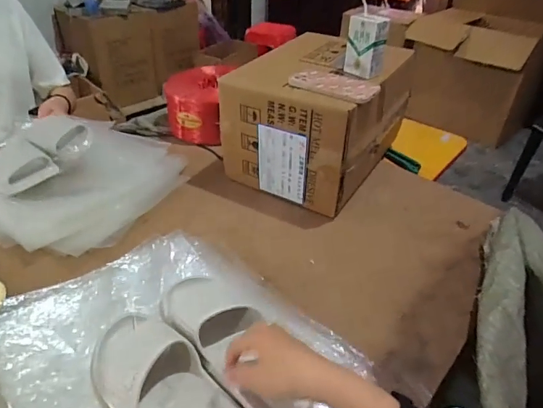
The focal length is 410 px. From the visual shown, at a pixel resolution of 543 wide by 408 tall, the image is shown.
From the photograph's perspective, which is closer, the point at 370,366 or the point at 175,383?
the point at 175,383

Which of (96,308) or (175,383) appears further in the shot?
(96,308)

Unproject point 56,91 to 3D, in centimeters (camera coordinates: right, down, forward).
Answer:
(-57.9, -30.2, 108.9)

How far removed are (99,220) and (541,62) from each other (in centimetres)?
190.6

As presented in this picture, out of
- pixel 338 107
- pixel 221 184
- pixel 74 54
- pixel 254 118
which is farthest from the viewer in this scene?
pixel 74 54

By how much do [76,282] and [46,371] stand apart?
13.2 cm

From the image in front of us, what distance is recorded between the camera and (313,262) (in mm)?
717

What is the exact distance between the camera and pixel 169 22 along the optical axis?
2138 millimetres

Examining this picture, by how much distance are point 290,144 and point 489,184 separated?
1.37 meters

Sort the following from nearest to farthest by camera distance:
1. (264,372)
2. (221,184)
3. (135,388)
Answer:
(264,372), (135,388), (221,184)

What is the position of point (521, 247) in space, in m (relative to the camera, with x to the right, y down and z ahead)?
(0.406, 0.070, 0.670)

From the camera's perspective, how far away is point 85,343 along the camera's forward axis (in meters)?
0.53

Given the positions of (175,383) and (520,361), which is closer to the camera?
(175,383)

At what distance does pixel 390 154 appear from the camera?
101.7 cm

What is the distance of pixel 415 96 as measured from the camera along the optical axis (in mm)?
2143

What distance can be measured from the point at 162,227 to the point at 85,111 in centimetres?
137.4

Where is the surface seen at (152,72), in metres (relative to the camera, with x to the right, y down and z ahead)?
(-0.643, -0.707, 2.192)

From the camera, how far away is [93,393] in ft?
1.59

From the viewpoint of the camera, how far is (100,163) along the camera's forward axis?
0.83 metres

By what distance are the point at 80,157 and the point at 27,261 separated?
0.763 ft

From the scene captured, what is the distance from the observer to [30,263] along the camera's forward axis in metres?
0.70

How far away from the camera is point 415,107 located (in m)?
2.18

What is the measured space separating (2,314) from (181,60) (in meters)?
1.99
